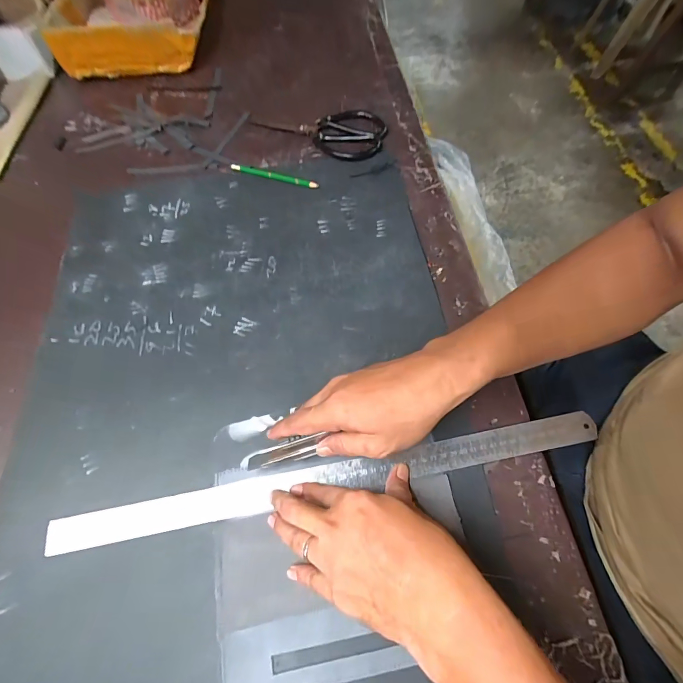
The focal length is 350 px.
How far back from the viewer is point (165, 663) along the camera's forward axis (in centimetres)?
28.8

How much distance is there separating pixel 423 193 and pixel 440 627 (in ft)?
1.564

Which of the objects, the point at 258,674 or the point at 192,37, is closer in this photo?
the point at 258,674

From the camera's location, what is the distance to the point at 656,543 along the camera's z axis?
272mm

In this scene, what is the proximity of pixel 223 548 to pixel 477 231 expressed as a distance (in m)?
1.287

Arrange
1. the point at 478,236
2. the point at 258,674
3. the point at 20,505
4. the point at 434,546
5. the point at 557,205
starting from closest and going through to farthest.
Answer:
the point at 434,546 < the point at 258,674 < the point at 20,505 < the point at 478,236 < the point at 557,205

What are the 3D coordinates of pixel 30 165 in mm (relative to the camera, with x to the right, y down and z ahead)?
(-516, -291, 586)

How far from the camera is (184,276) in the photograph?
0.459 meters

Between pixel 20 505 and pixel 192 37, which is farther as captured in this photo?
pixel 192 37

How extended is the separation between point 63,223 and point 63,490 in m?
0.386

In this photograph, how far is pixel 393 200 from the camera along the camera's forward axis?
0.490m

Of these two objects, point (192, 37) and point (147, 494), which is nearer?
point (147, 494)

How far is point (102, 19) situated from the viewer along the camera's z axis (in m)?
0.813

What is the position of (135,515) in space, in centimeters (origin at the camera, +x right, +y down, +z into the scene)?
(-19.5, 16.6, 33.6)

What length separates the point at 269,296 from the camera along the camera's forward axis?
43.2 cm

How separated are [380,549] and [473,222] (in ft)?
4.256

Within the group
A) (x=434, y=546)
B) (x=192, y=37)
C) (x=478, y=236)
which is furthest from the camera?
(x=478, y=236)

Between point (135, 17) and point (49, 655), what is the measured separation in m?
1.066

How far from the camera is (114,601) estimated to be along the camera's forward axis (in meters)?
0.309

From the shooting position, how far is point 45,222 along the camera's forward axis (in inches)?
20.60

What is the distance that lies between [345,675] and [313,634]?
37 millimetres

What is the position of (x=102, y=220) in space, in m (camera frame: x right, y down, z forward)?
(-0.348, -0.176, 0.514)

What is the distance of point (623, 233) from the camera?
30.8cm
